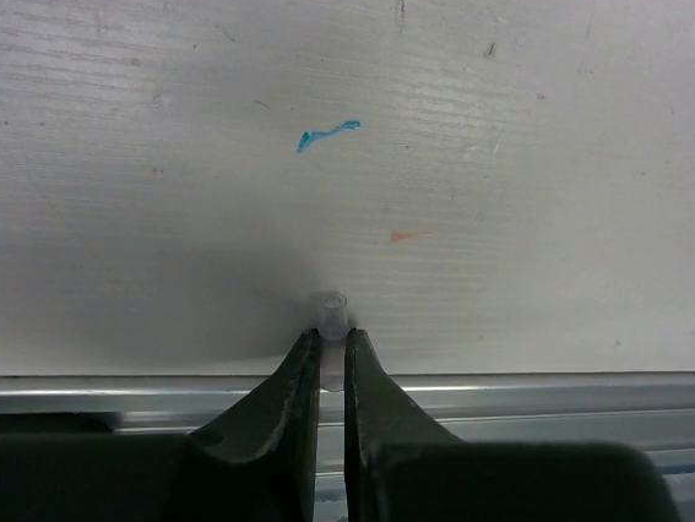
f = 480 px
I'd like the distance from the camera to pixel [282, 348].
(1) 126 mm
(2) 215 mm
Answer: 1
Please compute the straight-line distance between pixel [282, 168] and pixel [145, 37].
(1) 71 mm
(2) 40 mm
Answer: 2
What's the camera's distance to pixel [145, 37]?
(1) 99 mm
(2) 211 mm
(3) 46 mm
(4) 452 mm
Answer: 1
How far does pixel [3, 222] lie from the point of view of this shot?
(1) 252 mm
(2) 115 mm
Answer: 2
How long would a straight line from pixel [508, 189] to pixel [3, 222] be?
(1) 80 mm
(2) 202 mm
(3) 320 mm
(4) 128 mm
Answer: 4
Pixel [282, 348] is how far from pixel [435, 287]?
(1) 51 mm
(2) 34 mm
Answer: 1
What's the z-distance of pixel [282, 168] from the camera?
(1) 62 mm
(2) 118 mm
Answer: 2
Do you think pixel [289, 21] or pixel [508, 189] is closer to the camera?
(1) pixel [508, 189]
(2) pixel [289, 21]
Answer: 2
